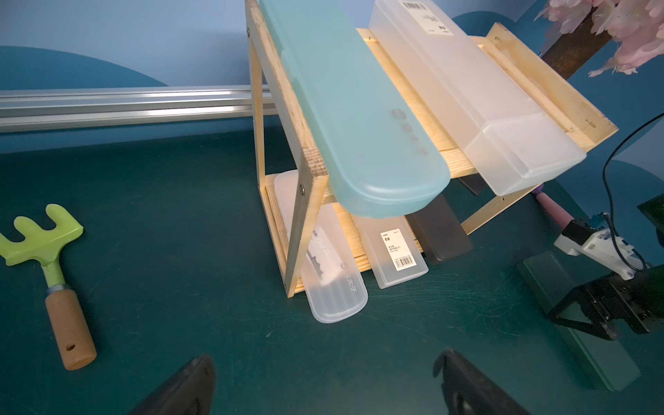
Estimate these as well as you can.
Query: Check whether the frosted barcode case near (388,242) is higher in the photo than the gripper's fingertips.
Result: Yes.
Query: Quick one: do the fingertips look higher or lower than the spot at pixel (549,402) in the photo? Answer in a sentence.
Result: In the photo, the fingertips appear higher than the spot at pixel (549,402).
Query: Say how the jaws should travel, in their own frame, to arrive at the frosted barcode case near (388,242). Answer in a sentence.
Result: It's 0.082 m right, 0.081 m down and 0.207 m forward in the gripper's frame.
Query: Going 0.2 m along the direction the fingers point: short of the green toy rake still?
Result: No.
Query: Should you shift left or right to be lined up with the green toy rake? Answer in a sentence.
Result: I'd say left.
